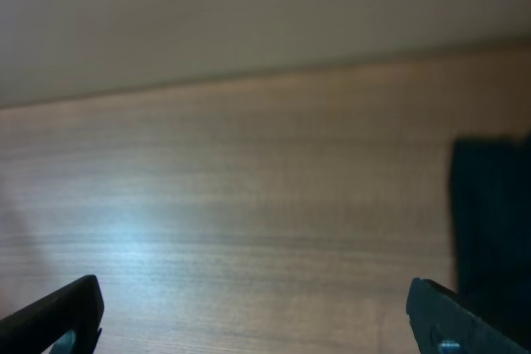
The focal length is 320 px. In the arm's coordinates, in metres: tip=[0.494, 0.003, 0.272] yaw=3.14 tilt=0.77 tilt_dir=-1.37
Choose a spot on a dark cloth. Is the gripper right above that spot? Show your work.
Dark cloth: at (514, 180)
Going straight down, the gripper lands at: (309, 285)
Error right in the image ≈ 0.217 m
Error up in the image ≈ 0.105 m
Image right, in the arm's axes = (cos(yaw), sin(yaw)) = (cos(3.14), sin(3.14)) = (-1.000, 0.002)
Image up, in the arm's axes = (-sin(yaw), cos(yaw)) = (-0.002, -1.000)
Move = error right × image right + error up × image up = 0.217 × (-1.000, 0.002) + 0.105 × (-0.002, -1.000) = (-0.217, -0.105) m
Target = tip + move = (0.494, 0.003) + (-0.217, -0.105) = (0.277, -0.102) m
Length of the move = √((-0.217)² + (-0.105)²) = 0.241 m
Lined up (within 0.02 m)? 0.241 ≥ 0.02, so no
